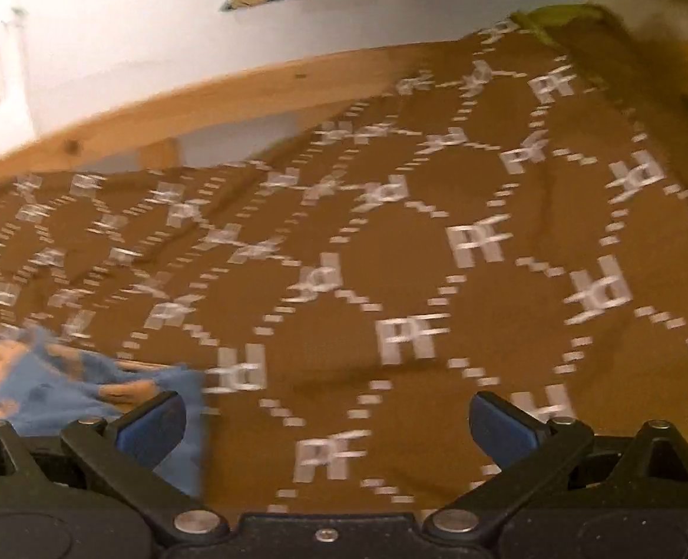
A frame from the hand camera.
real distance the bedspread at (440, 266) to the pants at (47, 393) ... 245 millimetres
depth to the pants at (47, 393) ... 216 millimetres
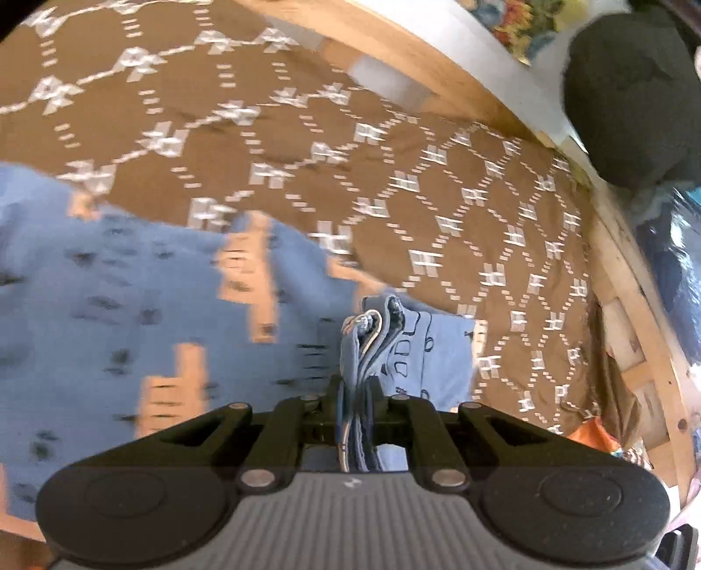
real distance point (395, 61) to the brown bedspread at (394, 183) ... 177 millimetres
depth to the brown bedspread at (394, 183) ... 322 millimetres
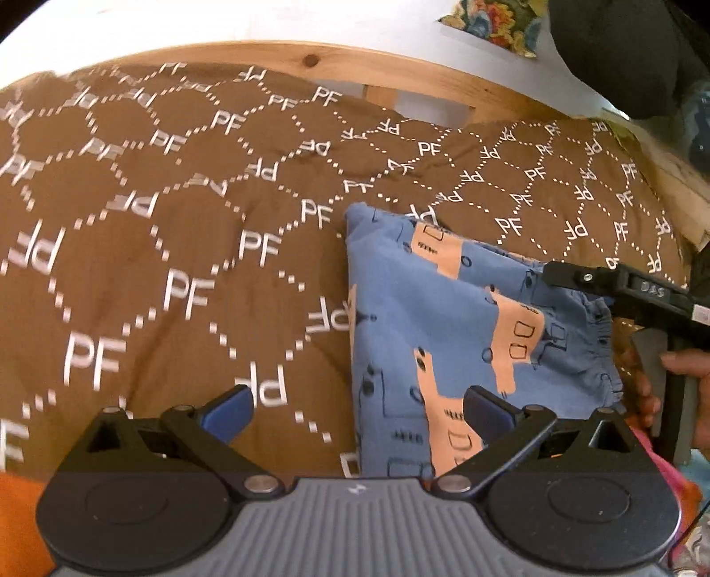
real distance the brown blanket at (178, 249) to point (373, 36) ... 449 millimetres
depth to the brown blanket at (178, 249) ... 182 millimetres
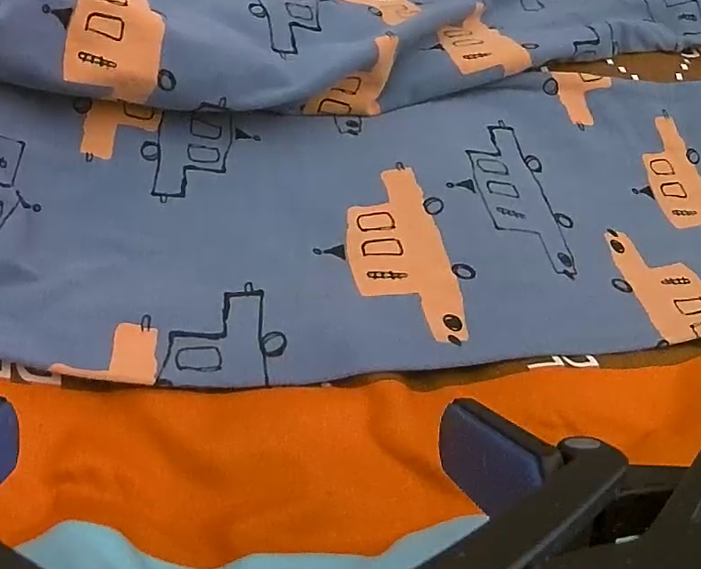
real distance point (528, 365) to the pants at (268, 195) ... 131 millimetres
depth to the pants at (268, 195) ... 285 millimetres
